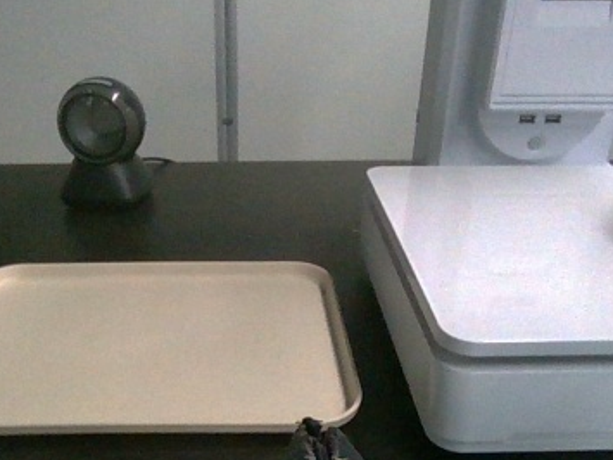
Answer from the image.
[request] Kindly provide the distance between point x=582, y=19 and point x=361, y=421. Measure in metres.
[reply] 0.397 m.
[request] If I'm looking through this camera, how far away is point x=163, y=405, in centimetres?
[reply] 44.2 cm.
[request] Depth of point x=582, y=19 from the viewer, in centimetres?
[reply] 61.8 cm.
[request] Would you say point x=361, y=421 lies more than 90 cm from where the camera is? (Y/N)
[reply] N.
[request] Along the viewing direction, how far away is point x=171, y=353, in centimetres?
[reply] 49.5 cm.
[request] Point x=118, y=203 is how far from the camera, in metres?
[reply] 0.745 m.
